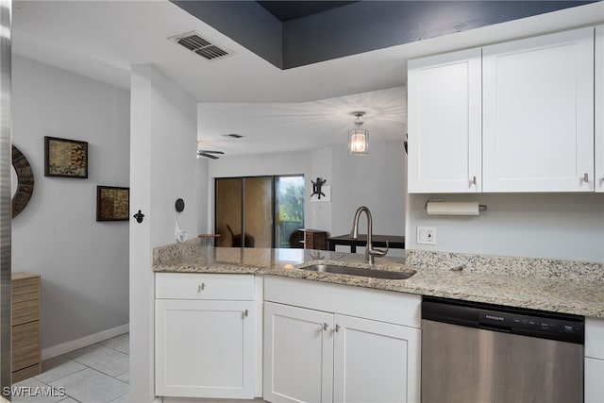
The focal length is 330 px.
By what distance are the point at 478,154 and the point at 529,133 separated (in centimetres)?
24

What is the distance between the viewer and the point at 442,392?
4.91 ft

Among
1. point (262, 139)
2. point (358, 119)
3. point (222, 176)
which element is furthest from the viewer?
point (222, 176)

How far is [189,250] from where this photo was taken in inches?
97.6

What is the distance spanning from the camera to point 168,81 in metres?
2.27

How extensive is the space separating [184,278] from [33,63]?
7.35 ft

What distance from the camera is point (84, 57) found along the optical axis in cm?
263

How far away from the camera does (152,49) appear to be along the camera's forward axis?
6.10 ft

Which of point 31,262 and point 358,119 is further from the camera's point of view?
point 358,119

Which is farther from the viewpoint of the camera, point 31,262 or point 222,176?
point 222,176

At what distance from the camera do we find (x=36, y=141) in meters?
2.70

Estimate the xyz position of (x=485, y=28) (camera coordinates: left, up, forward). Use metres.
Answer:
(-0.88, 0.83, 1.61)

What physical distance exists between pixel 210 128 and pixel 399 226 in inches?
132

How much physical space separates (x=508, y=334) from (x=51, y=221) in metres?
3.29

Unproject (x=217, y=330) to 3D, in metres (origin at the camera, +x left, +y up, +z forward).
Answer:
(0.51, -0.78, 2.02)

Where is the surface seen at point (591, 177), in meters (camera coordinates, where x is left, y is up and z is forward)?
(-1.32, 0.11, 1.53)

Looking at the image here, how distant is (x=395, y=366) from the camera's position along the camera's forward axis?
5.29ft

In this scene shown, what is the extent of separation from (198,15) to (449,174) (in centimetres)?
150

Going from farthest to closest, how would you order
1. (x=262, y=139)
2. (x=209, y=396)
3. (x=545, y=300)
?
(x=262, y=139) > (x=209, y=396) > (x=545, y=300)

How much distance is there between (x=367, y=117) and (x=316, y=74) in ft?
6.72

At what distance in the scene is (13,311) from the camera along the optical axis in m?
2.41

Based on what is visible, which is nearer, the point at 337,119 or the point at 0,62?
the point at 0,62

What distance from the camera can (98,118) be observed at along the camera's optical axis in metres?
3.15
